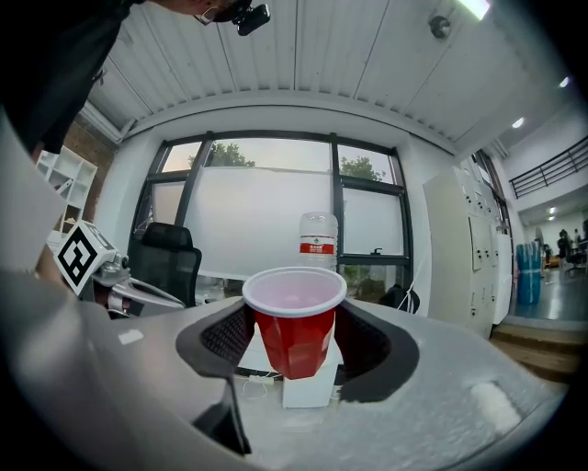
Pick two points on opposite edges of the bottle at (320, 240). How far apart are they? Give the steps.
True size ≈ 20.2 cm
Endpoints: (301, 240), (337, 241)
Size in the image = √((337 − 301)² + (241 − 240)²) = 36 px
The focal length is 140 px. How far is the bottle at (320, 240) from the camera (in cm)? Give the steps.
Distance = focal length × true size / size in the image = 140 × 20.2 / 36 = 78.6 cm
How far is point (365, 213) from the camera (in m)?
1.352
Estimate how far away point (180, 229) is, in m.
0.820
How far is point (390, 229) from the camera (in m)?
1.342
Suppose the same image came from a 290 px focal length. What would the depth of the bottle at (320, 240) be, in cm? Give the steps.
Distance = focal length × true size / size in the image = 290 × 20.2 / 36 = 162.7 cm
